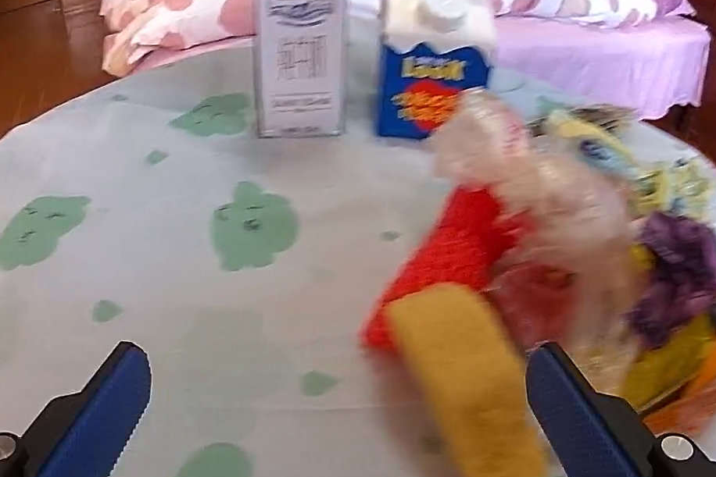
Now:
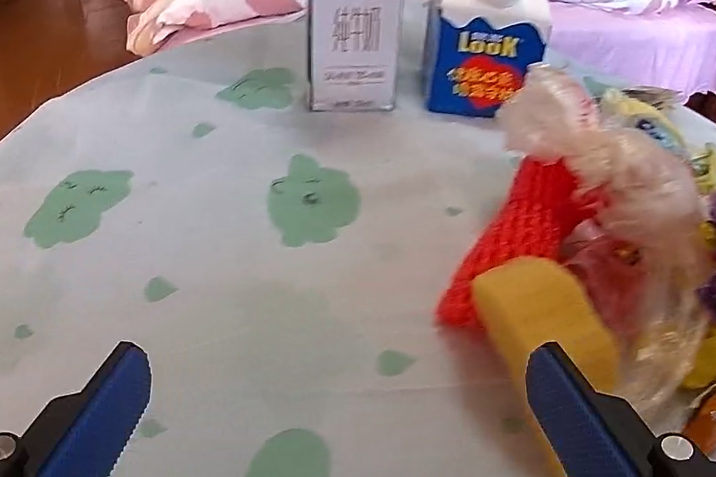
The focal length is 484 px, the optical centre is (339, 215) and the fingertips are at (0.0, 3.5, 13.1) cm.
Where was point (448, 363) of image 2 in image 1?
[370, 384]
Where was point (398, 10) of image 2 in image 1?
[342, 38]
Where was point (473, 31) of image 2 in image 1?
[417, 56]
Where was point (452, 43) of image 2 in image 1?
[396, 69]
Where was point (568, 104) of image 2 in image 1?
[494, 130]
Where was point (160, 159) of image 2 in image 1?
[115, 186]
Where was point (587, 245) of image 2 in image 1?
[507, 271]
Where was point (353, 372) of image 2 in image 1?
[279, 391]
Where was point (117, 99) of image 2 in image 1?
[79, 127]
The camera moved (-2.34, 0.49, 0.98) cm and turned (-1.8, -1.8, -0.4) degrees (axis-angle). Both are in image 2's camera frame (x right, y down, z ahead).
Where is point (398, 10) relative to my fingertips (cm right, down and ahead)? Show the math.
Same point in image 1: (342, 38)
Lens distortion: too large to triangulate
Estimated depth: about 26.7 cm
Right of the camera: about 3.5 cm
Down from the camera: about -12.1 cm
From the fingertips = (right, down, depth) - fingertips = (3.5, -12.1, 26.7) - (0.0, 3.5, 13.1) = (3.5, -15.6, 13.6) cm
Is that point where the fingertips would close? no
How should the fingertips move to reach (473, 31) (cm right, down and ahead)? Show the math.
Same point in image 1: (417, 56)
Lens distortion: too large to triangulate
Estimated depth: about 27.3 cm
Right of the camera: about 8.2 cm
Down from the camera: about -11.3 cm
From the fingertips = (right, down, depth) - fingertips = (8.2, -11.3, 27.3) - (0.0, 3.5, 13.1) = (8.2, -14.8, 14.2) cm
Is that point where the fingertips would close? no
